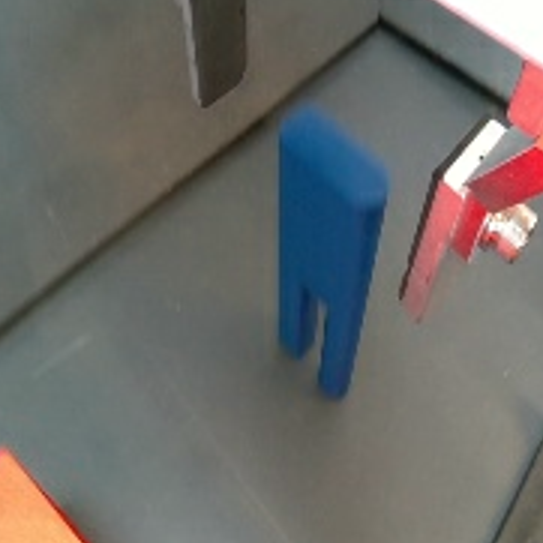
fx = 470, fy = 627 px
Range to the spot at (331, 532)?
That's 7.5 inches.

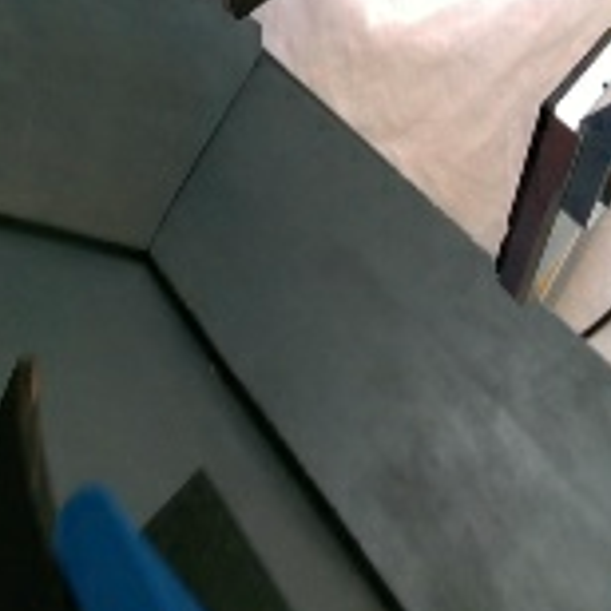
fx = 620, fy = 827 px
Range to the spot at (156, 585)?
That's 5.8 inches.

